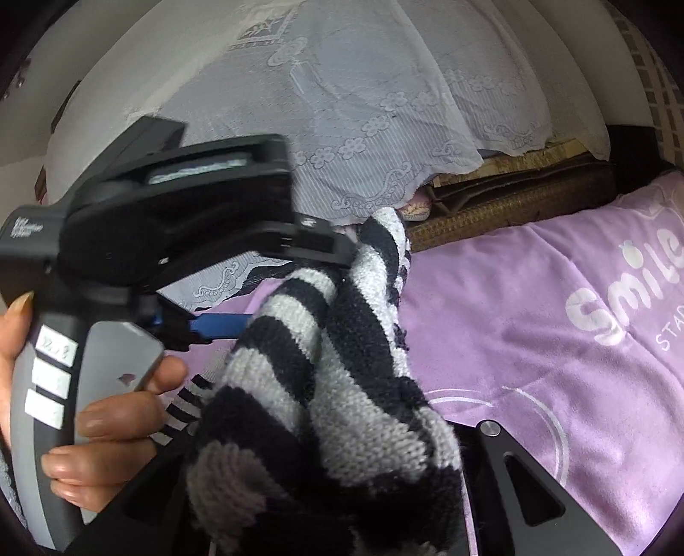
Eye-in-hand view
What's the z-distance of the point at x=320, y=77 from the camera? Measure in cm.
It's about 39.4 centimetres away.
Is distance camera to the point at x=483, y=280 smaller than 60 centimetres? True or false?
True.
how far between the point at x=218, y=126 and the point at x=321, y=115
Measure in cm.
The distance is about 25.0 centimetres.
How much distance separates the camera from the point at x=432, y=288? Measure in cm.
The point at x=432, y=288 sits about 28.8 centimetres away.
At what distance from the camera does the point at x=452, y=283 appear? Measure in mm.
277 millimetres, roughly.
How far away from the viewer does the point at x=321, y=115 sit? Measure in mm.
430 millimetres.
